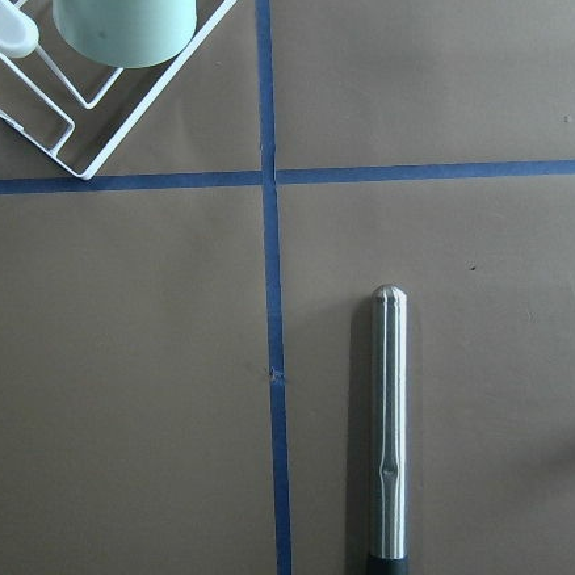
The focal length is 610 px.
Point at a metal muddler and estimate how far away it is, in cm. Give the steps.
Location: (387, 470)
Endpoints: (372, 429), (406, 429)
Span in pixels = 406 - 372 = 34 px
True span ≈ 2.2 cm
Distance = focal length · true span / span in pixels = 610 · 2.2 / 34 = 39.5 cm
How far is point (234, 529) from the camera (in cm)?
40.4
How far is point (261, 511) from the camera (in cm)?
40.5
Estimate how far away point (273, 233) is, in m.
0.410
